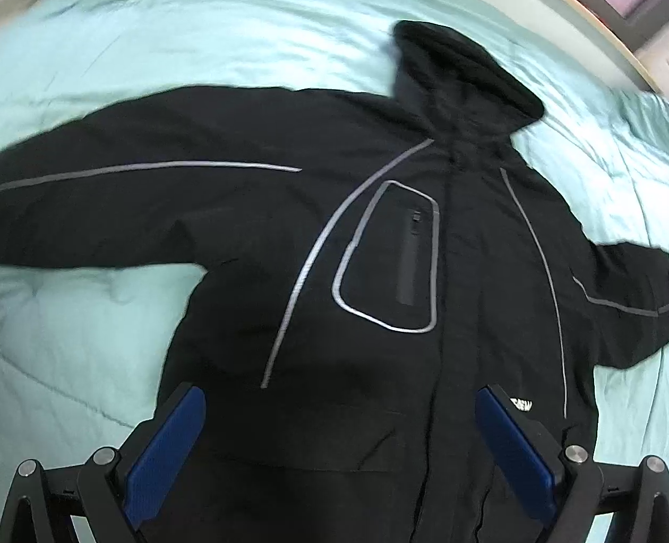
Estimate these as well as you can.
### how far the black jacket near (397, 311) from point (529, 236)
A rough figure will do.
In the real scene, the black jacket near (397, 311) and point (529, 236) are separated by 24 cm, point to point.

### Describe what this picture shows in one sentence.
A black jacket with light grey piping lies spread out on a pale aqua quilted cover, with two blue-padded gripper fingers reaching in from the bottom of the view.

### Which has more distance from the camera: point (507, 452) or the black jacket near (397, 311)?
Between the black jacket near (397, 311) and point (507, 452), the greater distance from the camera belongs to the black jacket near (397, 311).

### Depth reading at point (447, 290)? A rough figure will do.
The range from the camera to point (447, 290) is 33 cm.

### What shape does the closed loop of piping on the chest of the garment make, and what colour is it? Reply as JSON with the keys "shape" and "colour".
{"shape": "rounded four-sided outline", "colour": "light grey"}

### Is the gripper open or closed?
It is open.

